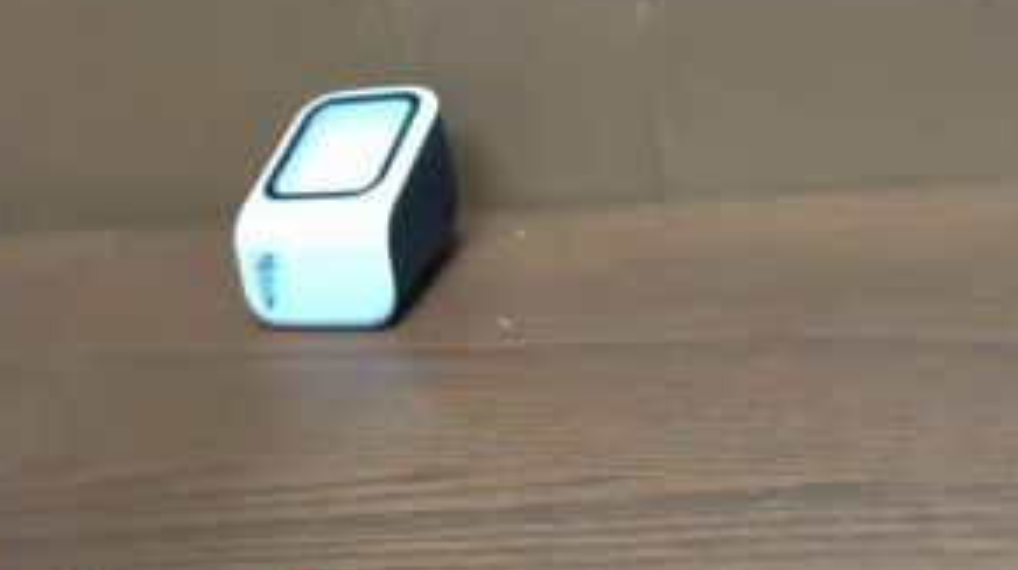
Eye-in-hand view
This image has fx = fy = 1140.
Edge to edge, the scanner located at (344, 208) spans 119 mm.
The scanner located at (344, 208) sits 568 mm from the camera.
